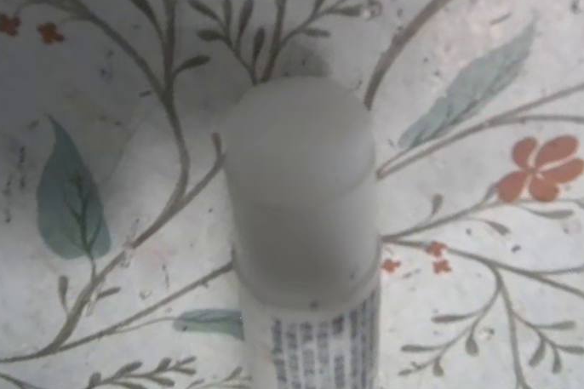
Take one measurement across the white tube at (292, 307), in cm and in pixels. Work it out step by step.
Physical span ≈ 2.3 cm
Edges: (240, 312), (379, 301)
Span in pixels = √((379 - 240)² + (312 - 301)²) = 139 px
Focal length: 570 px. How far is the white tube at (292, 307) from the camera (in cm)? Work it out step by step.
Distance from the camera = focal length · physical span / span in pixels = 570 · 2.3 / 139 = 9.4 cm
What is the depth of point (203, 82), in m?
0.097
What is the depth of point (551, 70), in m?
0.095
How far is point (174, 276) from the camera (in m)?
0.121
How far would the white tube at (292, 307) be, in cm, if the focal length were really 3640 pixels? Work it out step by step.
Distance from the camera = focal length · physical span / span in pixels = 3640 · 2.3 / 139 = 60.2 cm
